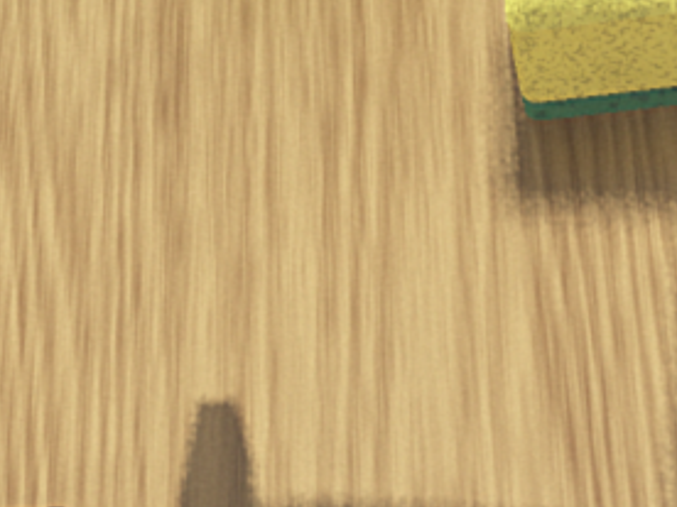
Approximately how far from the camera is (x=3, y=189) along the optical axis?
27.5 centimetres

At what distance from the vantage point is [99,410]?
25.2cm

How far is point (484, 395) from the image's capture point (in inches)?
9.32

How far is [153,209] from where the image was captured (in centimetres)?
26.6

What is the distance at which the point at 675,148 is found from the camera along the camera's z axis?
24.7cm

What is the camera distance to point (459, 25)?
0.875 feet

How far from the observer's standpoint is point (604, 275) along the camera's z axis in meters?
0.241

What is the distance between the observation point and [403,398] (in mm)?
240

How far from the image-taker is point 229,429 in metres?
0.245
